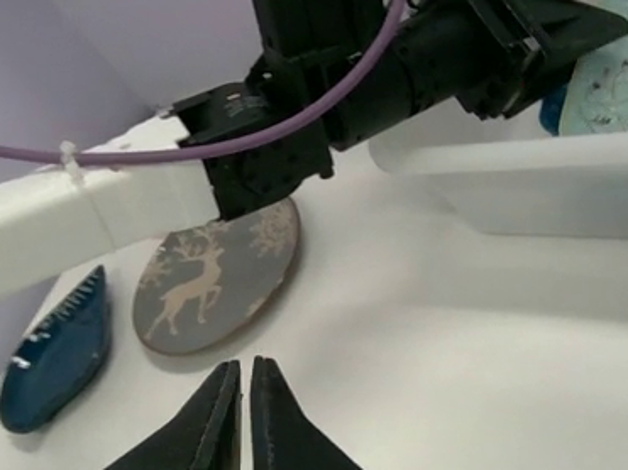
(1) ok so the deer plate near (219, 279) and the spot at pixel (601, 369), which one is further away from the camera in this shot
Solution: the deer plate near (219, 279)
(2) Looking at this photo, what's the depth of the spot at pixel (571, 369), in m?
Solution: 0.432m
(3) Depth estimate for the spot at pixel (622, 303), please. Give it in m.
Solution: 0.442m
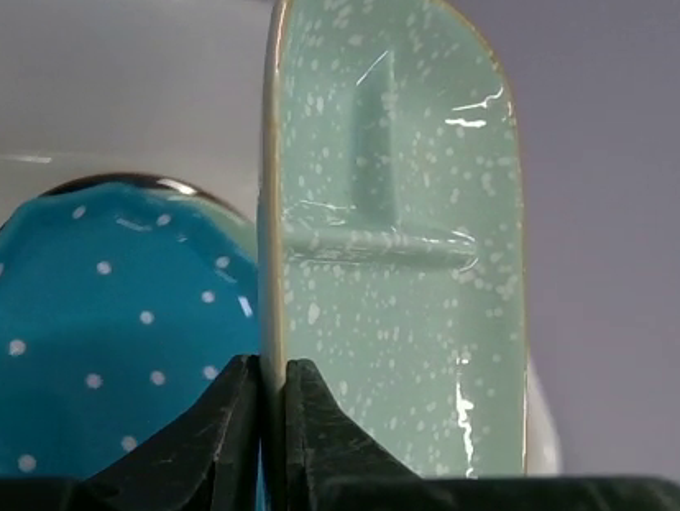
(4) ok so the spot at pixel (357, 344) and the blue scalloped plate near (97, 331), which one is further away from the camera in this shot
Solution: the blue scalloped plate near (97, 331)
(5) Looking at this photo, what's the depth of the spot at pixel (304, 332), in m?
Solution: 0.167m
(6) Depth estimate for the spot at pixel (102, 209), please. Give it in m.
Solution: 0.314m
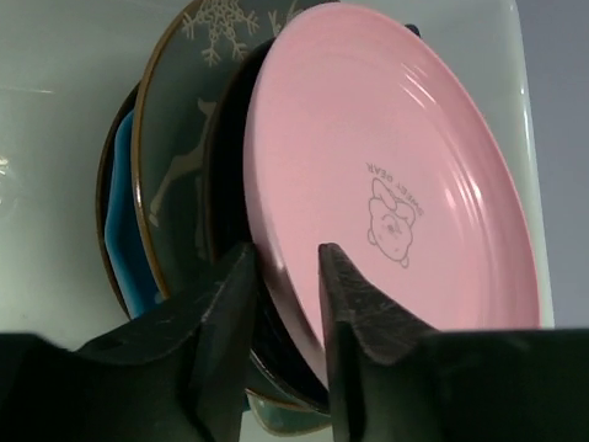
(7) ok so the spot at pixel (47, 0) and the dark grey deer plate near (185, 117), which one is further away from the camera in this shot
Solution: the spot at pixel (47, 0)
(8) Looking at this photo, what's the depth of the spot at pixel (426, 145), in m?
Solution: 0.249m
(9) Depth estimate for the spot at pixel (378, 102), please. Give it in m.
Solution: 0.227m
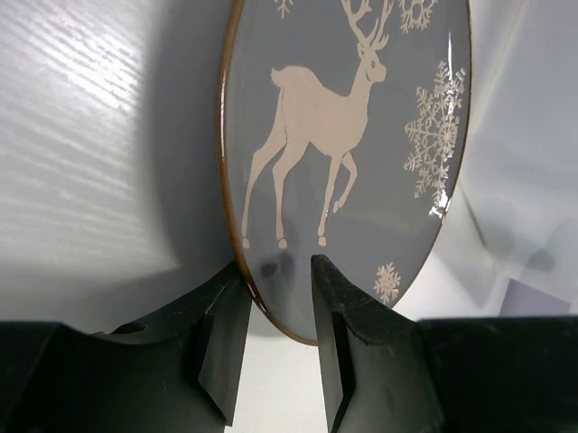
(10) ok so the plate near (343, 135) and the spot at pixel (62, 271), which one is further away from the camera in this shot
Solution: the plate near (343, 135)
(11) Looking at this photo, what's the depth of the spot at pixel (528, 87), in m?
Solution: 0.290m
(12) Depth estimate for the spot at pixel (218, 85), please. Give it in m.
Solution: 0.110m
